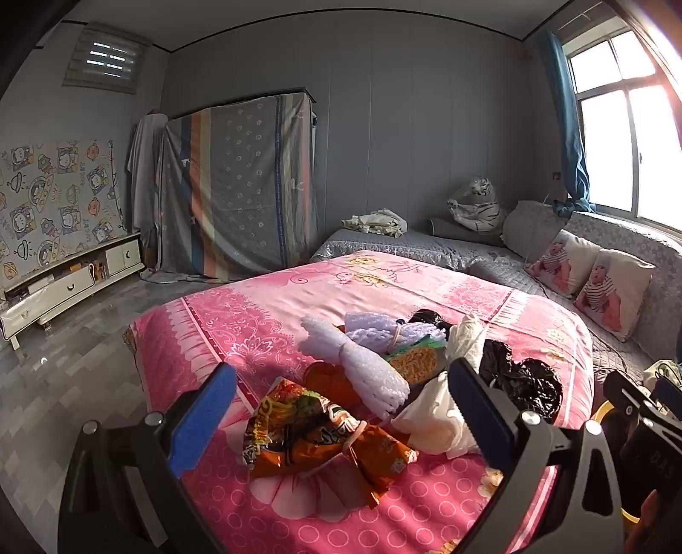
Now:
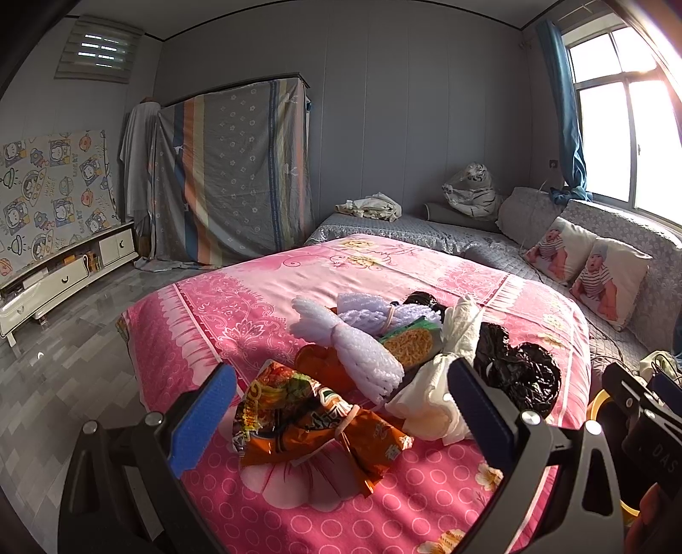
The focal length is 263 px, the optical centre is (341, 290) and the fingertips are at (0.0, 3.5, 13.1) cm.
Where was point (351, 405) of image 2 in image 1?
[359, 421]
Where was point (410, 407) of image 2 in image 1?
[415, 422]
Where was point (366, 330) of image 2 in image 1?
[373, 349]
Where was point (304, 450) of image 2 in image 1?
[313, 463]
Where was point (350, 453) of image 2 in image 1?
[357, 466]
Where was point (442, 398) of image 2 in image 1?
[446, 414]
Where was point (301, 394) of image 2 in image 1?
[311, 411]
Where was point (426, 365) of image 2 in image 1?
[431, 382]
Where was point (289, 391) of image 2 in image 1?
[299, 408]
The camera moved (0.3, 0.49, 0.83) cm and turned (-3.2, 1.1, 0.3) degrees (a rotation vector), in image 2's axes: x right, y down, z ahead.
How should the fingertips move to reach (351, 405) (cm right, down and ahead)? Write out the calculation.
Match in image 1: (359, 421)
Lens distortion: small
With the camera's turn undone = (359, 421) rotated by (3.2, -1.1, -0.3) degrees = (354, 403)
Shift in x = 354 - 351 = 3 px, too small to triangulate
Depth ≈ 18.2 cm
Right of the camera ≈ 0.8 cm
Down from the camera ≈ 8.6 cm
From the fingertips = (right, down, depth) - fingertips = (0.8, 8.6, 18.2) - (0.0, 3.5, 13.1) = (0.8, 5.1, 5.1) cm
Would closing now pinch that exact spot? no
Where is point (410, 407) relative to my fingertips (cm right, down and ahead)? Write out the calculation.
Match in image 1: (415, 422)
Lens distortion: too large to triangulate
Depth ≈ 17.9 cm
Right of the camera ≈ 5.2 cm
Down from the camera ≈ 8.8 cm
From the fingertips = (right, down, depth) - fingertips = (5.2, 8.8, 17.9) - (0.0, 3.5, 13.1) = (5.2, 5.3, 4.8) cm
Would closing now pinch that exact spot? no
